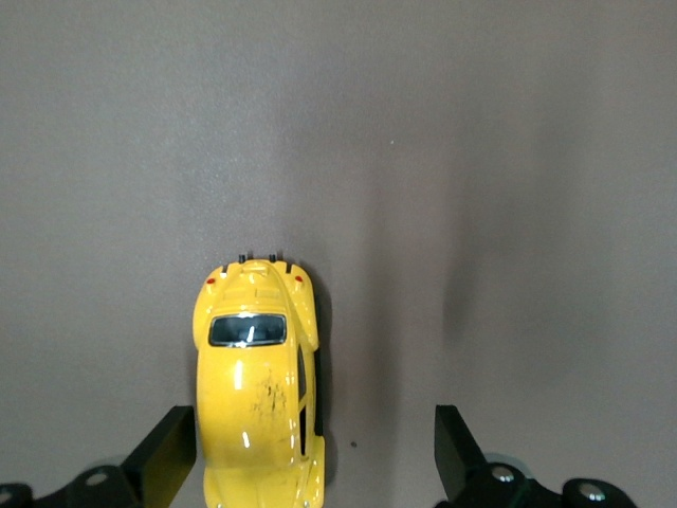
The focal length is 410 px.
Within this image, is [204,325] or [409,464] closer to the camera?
[204,325]

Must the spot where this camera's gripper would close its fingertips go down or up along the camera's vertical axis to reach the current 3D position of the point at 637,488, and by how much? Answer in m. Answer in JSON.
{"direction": "down", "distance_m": 0.039}

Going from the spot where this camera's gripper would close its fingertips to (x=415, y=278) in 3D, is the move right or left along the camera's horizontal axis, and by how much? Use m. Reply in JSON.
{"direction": "right", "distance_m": 0.039}

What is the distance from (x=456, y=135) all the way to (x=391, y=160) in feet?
0.085

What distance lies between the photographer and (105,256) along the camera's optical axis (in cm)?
15.7

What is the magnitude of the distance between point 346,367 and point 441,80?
0.381 ft

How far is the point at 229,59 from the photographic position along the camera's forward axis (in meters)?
0.147

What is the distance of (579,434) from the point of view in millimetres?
174

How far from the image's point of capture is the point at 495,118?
0.153 m

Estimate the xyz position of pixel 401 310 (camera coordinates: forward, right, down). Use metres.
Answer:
(0.163, 0.024, 0.021)

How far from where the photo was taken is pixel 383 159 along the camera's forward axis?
0.154 m

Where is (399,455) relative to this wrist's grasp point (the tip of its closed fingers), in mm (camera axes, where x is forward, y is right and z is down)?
(9, 35, 22)

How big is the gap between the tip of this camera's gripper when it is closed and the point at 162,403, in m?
0.063

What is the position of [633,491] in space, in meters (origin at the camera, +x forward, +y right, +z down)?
(0.179, 0.128, 0.102)

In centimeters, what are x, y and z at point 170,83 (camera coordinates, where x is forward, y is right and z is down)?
(14.8, -6.2, -6.4)

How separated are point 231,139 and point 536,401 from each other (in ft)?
0.532

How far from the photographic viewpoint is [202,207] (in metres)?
0.155

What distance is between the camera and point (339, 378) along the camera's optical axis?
0.168 m

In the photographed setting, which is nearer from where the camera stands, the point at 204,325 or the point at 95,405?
the point at 204,325

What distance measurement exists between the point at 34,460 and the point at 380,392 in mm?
147

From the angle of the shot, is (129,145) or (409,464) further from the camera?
(409,464)

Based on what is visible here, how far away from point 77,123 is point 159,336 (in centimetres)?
8.5

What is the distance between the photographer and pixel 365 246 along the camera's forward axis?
159 millimetres

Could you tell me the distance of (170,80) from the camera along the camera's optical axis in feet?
0.484

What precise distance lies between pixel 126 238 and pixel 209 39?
80 millimetres
